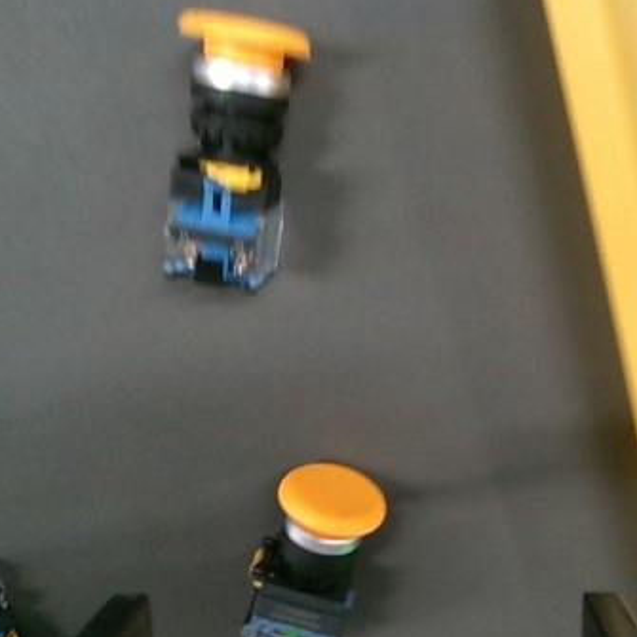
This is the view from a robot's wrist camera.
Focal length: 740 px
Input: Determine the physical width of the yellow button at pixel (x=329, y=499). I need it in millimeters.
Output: I'd say 39 millimeters.
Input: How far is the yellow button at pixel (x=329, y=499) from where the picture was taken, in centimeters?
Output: About 26.3 centimeters.
